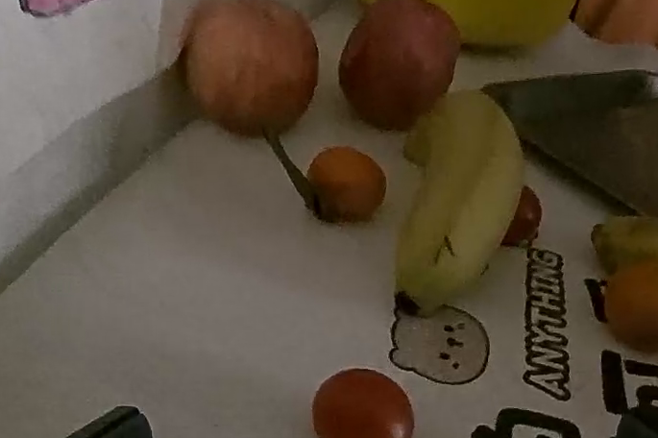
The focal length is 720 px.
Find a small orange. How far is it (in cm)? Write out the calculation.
Location: (650, 300)
Edges: (649, 259), (649, 352)
Apparent size = 352 - 259 = 93 px
Actual size: about 3.2 cm
Distance = focal length * actual size / apparent size = 720 * 3.2 / 93 = 24.8 cm
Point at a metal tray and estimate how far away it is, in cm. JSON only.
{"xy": [655, 144], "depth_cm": 41.2}
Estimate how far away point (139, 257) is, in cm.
23.1
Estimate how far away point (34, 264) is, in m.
0.216
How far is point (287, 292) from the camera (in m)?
0.232
